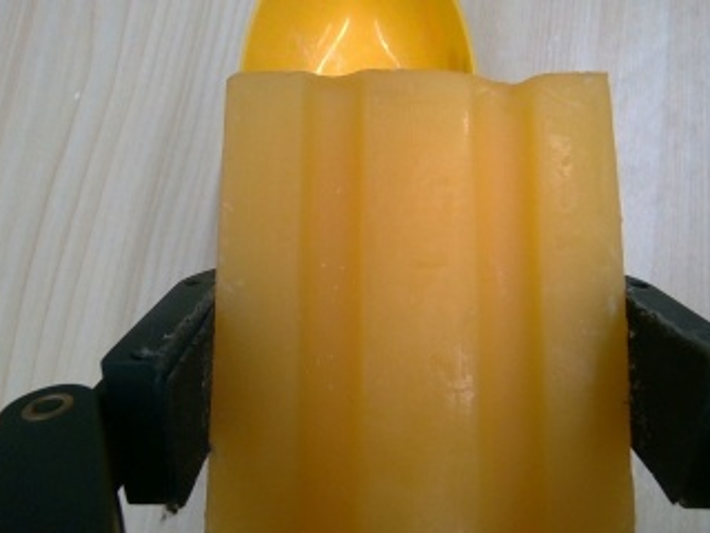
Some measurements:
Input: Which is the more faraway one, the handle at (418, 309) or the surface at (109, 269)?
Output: surface at (109, 269)
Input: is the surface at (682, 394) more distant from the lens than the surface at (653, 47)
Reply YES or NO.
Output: NO.
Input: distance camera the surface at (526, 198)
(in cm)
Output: 7.8
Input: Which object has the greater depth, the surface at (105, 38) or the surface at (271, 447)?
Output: surface at (105, 38)
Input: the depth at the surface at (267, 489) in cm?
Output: 7.6
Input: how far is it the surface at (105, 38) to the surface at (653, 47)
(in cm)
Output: 25.0
